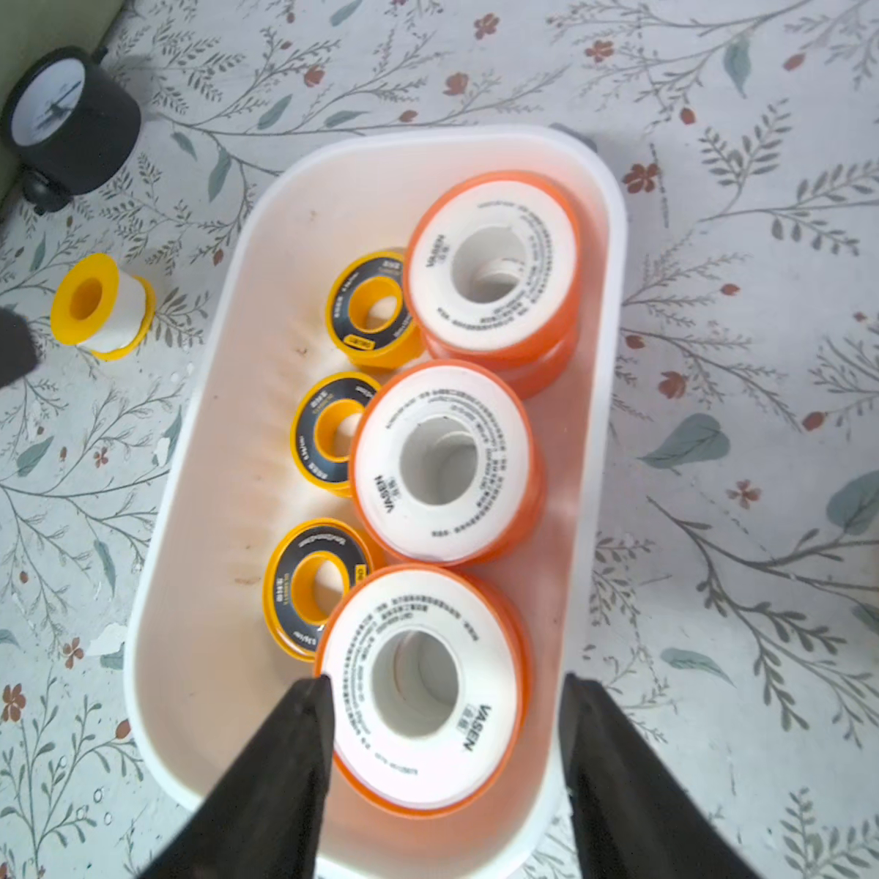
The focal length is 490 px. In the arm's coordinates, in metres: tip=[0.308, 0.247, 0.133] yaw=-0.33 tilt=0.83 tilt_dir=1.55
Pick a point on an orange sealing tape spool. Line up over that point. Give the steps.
Orange sealing tape spool: pixel (457, 648)
Where the gripper would land: (513, 668)
Offset right in the image ≈ -0.018 m
Offset up in the image ≈ 0.006 m
Image right, in the arm's axes = (cos(yaw), sin(yaw)) = (cos(-0.33), sin(-0.33)) = (0.946, -0.324)
Image up, in the arm's axes = (-sin(yaw), cos(yaw)) = (0.324, 0.946)
Move = offset right * image right + offset up * image up = -0.018 * (0.946, -0.324) + 0.006 * (0.324, 0.946) = (-0.015, 0.012) m
Target = tip + move = (0.308, 0.247) + (-0.015, 0.012) = (0.293, 0.259) m
Length of the move = sqrt((-0.015)^2 + 0.012^2) = 0.019 m
Lined up before moving (within 0.02 m)? 0.019 < 0.02, so yes
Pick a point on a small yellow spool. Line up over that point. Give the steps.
Small yellow spool: pixel (105, 300)
Where the gripper would land: (513, 668)
Offset right in the image ≈ -0.248 m
Offset up in the image ≈ 0.182 m
Image right, in the arm's axes = (cos(yaw), sin(yaw)) = (cos(-0.33), sin(-0.33)) = (0.946, -0.324)
Image up, in the arm's axes = (-sin(yaw), cos(yaw)) = (0.324, 0.946)
Move = offset right * image right + offset up * image up = -0.248 * (0.946, -0.324) + 0.182 * (0.324, 0.946) = (-0.176, 0.253) m
Target = tip + move = (0.308, 0.247) + (-0.176, 0.253) = (0.132, 0.500) m
Length of the move = sqrt((-0.176)^2 + 0.253^2) = 0.308 m
Lined up before moving (within 0.02 m)? 0.308 >= 0.02, so no
